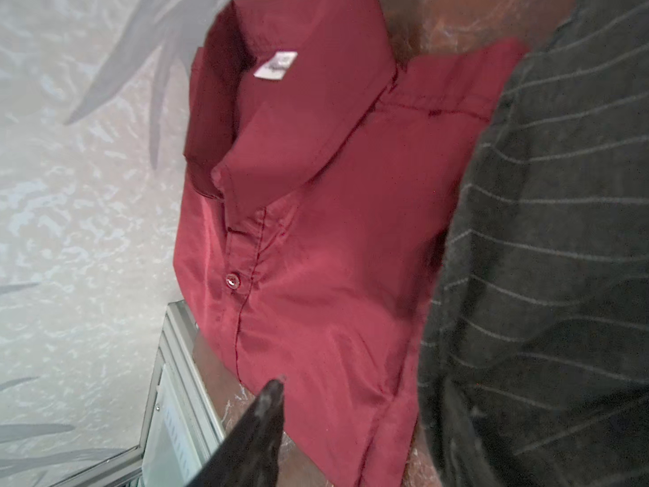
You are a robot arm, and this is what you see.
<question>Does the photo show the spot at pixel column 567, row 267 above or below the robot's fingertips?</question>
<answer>above</answer>
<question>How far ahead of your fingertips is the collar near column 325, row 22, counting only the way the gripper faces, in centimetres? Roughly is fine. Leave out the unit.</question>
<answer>11</answer>
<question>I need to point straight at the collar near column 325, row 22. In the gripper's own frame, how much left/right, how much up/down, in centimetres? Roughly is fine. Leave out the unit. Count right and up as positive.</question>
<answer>-1, 10</answer>
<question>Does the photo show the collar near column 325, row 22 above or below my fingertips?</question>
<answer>above</answer>
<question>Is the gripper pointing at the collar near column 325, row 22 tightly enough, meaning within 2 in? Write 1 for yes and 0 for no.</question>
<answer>0</answer>
